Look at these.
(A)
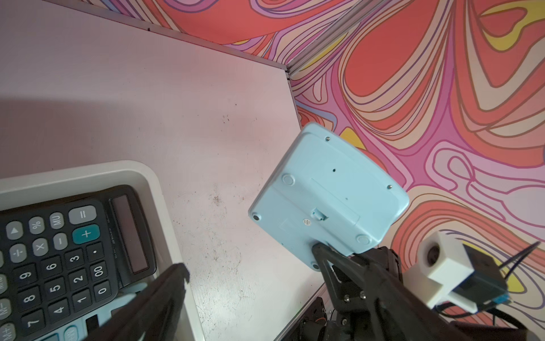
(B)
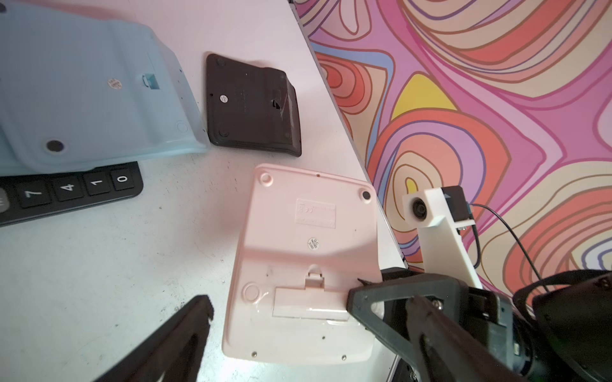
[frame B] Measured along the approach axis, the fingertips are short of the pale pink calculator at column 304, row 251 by 58 millimeters.
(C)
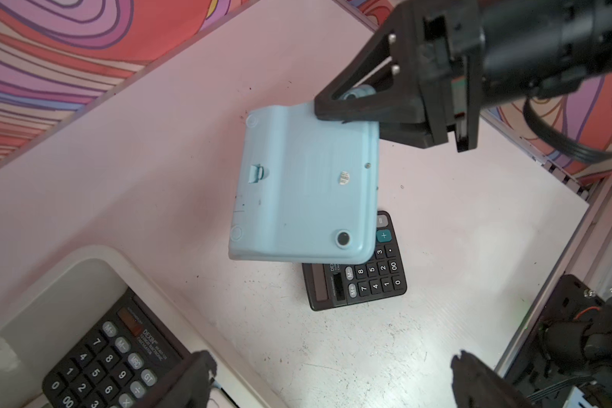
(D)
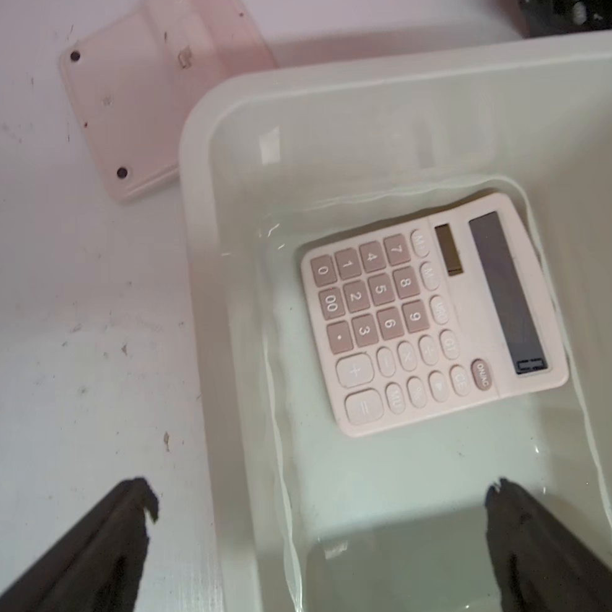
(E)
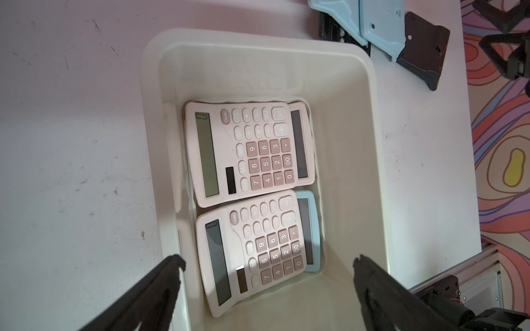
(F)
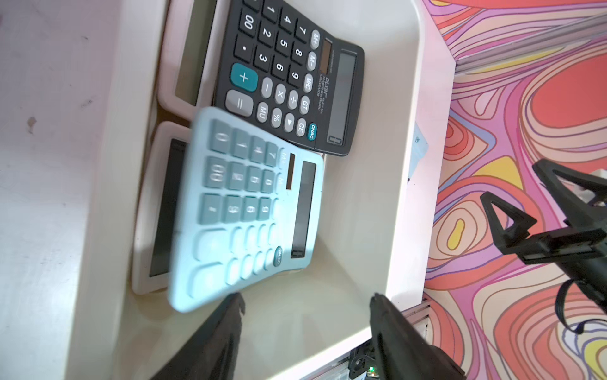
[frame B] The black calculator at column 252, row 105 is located 262 millimeters from the end effector's fingertips.
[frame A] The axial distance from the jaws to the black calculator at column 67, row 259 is 84 millimeters.
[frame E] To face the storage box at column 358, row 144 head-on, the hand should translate 103 millimeters to the right and 12 millimeters up.
